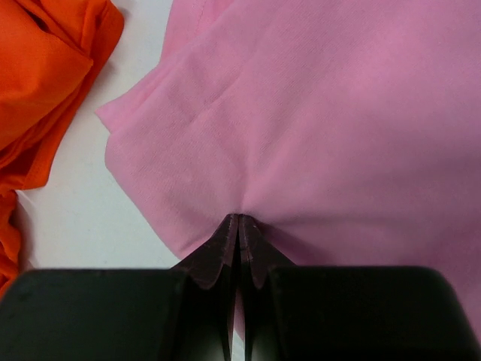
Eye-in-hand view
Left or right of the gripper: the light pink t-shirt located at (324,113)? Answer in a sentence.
For alignment with the light pink t-shirt located at (324,113), the direction of travel is right.

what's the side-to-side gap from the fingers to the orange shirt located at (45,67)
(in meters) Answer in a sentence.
For the fingers to line up with the orange shirt located at (45,67), the hand should shift 0.118 m to the left.

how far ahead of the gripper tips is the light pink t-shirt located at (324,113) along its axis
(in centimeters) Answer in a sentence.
The approach-axis offset between the TCP and the light pink t-shirt located at (324,113) is 2.3 cm.

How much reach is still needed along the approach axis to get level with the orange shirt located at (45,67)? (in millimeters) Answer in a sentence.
For the fingertips to be even with the orange shirt located at (45,67), the arm must advance 85 mm.

